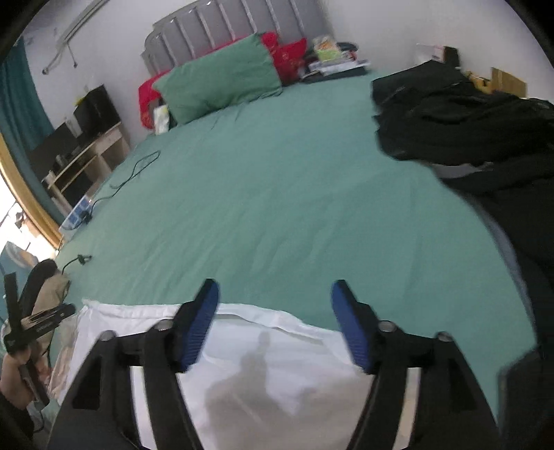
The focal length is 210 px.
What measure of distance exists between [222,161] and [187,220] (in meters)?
0.181

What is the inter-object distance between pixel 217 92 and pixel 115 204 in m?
0.704

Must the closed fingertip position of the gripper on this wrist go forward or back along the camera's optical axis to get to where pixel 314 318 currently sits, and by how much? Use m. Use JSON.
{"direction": "forward", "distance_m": 0.041}

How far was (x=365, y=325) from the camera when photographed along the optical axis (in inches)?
2.95

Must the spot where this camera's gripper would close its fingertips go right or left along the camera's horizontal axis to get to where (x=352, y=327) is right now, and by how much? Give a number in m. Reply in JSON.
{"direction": "right", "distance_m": 0.032}

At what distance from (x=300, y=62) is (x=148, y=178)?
0.944m

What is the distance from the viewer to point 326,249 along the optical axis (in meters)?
0.215

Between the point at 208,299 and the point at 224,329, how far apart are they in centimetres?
10.3

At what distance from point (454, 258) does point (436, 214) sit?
0.200 ft

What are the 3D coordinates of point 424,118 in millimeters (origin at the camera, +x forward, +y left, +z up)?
(239, -234, 174)

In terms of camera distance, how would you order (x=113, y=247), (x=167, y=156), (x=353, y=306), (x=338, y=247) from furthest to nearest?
(x=167, y=156)
(x=113, y=247)
(x=338, y=247)
(x=353, y=306)

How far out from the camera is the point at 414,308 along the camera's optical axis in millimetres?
144

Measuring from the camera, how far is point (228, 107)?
2.940ft

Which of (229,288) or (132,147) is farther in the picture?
(132,147)

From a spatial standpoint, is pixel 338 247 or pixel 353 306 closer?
pixel 353 306

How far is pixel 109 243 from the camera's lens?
38.1cm

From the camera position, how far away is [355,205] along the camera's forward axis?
24.3 cm

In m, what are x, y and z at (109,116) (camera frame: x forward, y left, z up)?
(1.223, 1.422, 0.977)

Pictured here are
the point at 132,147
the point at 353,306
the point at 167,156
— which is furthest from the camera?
the point at 132,147

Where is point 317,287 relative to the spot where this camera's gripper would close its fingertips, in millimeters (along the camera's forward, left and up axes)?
(61, -39, -17)

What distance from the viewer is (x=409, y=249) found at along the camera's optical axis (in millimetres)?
182

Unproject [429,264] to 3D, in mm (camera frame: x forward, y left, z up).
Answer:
(163, -148, -33)

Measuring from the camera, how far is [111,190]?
66.3cm

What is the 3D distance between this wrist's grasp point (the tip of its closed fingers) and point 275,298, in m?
0.072

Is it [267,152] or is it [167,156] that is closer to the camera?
[267,152]

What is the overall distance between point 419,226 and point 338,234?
0.093 m

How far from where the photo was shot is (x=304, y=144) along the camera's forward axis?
38.7 centimetres
